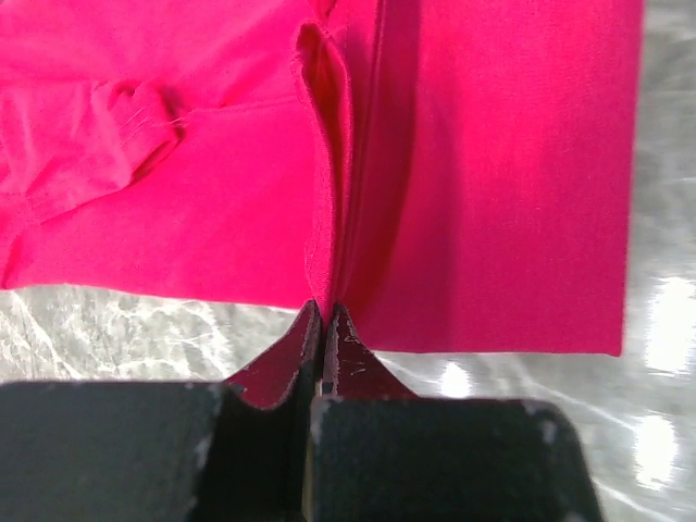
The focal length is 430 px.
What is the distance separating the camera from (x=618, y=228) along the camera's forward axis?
0.174 m

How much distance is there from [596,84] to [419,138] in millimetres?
73

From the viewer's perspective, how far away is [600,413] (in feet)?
0.600

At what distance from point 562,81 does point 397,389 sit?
15.5 centimetres

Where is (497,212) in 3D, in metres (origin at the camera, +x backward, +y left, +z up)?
(-0.184, -0.065, 0.022)

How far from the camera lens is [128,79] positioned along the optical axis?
258 millimetres

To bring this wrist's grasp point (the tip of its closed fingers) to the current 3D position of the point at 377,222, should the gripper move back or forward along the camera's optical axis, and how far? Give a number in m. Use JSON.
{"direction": "forward", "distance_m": 0.039}

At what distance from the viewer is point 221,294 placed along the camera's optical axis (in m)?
0.254

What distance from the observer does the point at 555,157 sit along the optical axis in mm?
175

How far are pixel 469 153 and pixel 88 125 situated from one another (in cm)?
24.0

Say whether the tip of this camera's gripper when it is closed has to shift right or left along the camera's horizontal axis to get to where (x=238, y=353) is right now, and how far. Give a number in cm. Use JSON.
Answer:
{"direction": "left", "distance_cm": 5.9}

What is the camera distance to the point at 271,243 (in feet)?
0.766

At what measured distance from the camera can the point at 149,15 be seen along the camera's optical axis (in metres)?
0.252

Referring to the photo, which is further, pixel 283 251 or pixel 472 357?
pixel 283 251

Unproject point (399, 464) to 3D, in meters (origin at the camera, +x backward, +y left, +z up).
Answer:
(-0.030, -0.004, -0.014)

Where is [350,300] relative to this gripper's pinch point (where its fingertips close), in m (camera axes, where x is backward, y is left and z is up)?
(-0.045, -0.008, 0.001)

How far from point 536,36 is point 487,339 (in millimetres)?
130

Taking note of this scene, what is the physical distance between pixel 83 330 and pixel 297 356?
0.917 ft

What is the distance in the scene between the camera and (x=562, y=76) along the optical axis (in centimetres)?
17.1

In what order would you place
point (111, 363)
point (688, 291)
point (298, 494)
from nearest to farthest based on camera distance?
1. point (298, 494)
2. point (688, 291)
3. point (111, 363)

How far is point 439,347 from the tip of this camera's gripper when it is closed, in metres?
0.073

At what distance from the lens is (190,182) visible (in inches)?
9.69

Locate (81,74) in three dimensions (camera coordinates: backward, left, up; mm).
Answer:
(-272, 171, 122)

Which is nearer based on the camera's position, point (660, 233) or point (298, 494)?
point (298, 494)

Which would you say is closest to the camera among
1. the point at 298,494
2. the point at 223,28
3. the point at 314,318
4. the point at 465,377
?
the point at 298,494

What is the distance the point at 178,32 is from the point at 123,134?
69mm

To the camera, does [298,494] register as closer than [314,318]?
Yes
